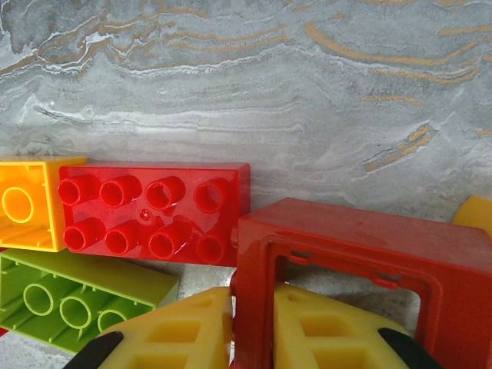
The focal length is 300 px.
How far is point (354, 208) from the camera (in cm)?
9.9
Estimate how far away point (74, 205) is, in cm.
10.1
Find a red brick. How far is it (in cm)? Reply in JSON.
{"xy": [154, 211], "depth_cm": 9.8}
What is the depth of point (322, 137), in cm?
10.1
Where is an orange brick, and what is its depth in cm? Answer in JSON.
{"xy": [27, 204], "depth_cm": 10.5}
